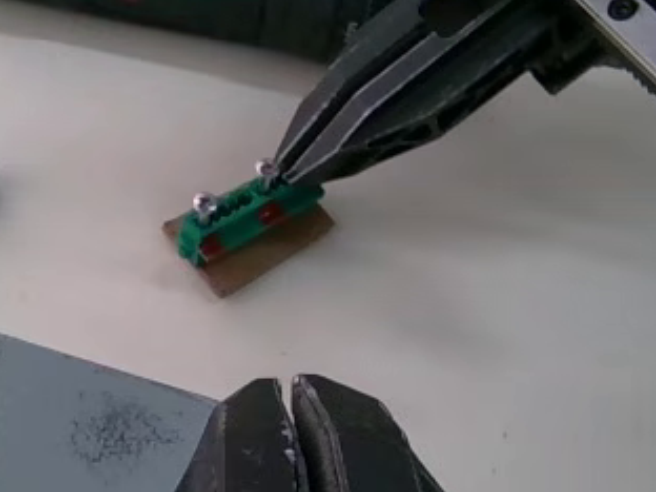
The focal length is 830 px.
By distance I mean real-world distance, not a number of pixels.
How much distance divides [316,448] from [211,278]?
143 millimetres

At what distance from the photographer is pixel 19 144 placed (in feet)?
0.774

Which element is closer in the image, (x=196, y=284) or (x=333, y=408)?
(x=333, y=408)

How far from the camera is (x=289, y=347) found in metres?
0.213

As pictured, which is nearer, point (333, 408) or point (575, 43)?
point (333, 408)

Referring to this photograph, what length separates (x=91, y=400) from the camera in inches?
5.23

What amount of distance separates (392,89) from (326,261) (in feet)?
0.165

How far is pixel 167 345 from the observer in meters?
0.205

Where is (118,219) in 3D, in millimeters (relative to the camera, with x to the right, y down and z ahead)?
(-58, -7, 226)

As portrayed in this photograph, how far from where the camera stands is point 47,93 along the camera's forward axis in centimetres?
25.0

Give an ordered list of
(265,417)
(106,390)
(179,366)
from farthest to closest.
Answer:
(179,366) > (106,390) > (265,417)

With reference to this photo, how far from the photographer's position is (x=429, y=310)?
0.230m

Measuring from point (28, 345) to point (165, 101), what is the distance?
0.136 meters

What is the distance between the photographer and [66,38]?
267 millimetres

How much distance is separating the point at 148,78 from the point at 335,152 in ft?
0.265

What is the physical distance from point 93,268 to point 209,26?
92 mm

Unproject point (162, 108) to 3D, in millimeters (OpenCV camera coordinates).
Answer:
(-51, -42, 256)

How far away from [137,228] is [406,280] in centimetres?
7.6

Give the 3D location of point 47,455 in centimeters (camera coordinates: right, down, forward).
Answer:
(-4.5, 3.3, 12.5)

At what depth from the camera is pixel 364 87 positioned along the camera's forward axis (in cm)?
21.7

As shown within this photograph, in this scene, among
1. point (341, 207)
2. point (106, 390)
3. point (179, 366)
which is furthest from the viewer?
point (341, 207)

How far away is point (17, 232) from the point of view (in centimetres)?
21.6

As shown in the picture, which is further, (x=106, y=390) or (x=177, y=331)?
(x=177, y=331)
